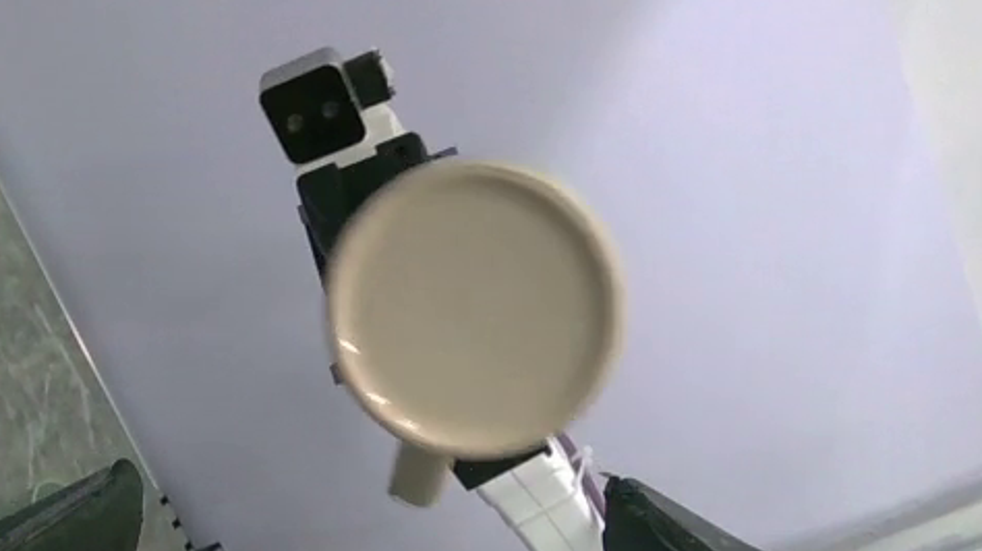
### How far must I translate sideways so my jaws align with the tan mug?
0.023 m to the right

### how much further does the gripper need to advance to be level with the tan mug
0.063 m

